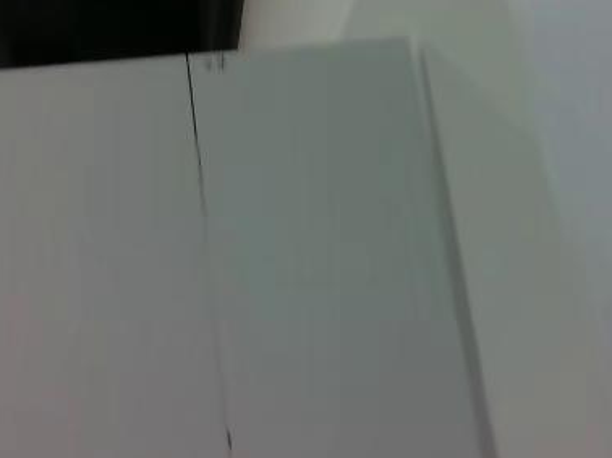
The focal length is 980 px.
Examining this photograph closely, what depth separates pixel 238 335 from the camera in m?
1.360

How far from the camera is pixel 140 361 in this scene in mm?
1360

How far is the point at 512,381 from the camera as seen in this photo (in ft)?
3.858

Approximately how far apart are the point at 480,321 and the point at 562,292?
0.281m

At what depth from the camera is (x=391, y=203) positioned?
54.45 inches

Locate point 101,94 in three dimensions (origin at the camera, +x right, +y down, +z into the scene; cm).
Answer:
(-29.0, -19.2, 142.5)

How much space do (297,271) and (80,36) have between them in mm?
2962

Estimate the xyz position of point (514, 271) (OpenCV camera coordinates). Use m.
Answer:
(0.240, 0.049, 1.121)

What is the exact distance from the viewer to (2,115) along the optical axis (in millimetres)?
1423

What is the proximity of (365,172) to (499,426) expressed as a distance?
15.67 inches

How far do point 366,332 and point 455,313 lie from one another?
12.7cm

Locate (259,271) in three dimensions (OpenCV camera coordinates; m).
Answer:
(-0.064, 0.058, 1.374)

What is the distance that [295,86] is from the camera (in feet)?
4.654

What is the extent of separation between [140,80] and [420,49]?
40.4 centimetres

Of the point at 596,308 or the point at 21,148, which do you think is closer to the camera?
the point at 596,308

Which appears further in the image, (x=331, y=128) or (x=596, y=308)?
(x=331, y=128)

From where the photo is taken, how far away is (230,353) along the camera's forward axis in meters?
1.357

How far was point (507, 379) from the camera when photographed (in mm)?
1189

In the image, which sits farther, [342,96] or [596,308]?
[342,96]

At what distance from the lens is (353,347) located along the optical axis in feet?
4.430

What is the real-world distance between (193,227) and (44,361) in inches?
10.37
